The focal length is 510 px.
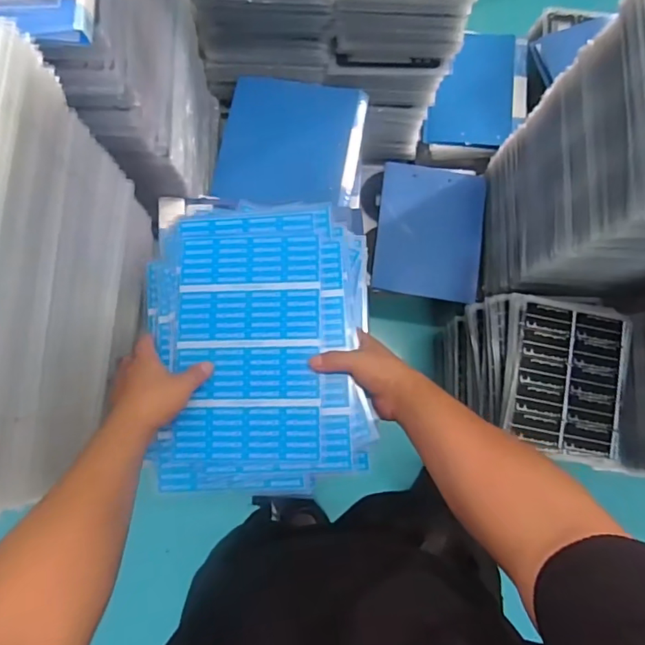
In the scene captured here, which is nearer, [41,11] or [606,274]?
[41,11]

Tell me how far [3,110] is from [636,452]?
1046 mm

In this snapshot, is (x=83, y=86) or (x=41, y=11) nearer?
(x=41, y=11)

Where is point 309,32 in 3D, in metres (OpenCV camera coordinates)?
(-0.021, -0.488, 0.852)

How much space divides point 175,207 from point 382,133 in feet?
1.78

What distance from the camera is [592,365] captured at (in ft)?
2.99

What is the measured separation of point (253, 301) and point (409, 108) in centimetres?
67.6

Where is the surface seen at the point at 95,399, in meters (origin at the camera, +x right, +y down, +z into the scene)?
(-0.236, 0.080, 0.525)

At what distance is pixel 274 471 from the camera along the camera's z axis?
1.833 feet

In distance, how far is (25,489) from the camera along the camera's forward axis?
1.315 ft

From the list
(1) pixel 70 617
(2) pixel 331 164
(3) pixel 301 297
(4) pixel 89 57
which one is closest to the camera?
(1) pixel 70 617

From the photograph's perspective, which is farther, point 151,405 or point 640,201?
point 640,201

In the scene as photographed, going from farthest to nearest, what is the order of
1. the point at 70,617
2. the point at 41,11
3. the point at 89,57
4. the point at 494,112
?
1. the point at 494,112
2. the point at 89,57
3. the point at 41,11
4. the point at 70,617

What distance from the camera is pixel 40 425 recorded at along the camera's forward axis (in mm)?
419

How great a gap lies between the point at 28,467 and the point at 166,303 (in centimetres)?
25.4

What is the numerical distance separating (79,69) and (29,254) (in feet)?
0.68

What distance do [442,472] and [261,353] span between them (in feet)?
0.77

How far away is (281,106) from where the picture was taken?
37.25 inches

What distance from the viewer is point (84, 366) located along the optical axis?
0.50 metres

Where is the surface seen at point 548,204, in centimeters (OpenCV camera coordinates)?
(40.0, -20.9, 89.5)

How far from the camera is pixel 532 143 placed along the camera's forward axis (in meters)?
0.96

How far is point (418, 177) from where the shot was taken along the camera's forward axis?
1.19 meters

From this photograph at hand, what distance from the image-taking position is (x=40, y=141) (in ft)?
1.29
